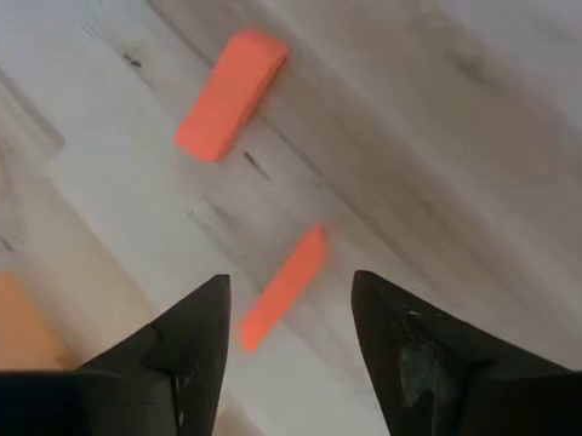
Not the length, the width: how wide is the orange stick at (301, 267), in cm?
I'd estimate 1.2 centimetres.
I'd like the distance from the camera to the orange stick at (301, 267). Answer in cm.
The depth is 16.7 centimetres.
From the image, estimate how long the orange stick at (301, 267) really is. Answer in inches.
Probably 2.4 inches.
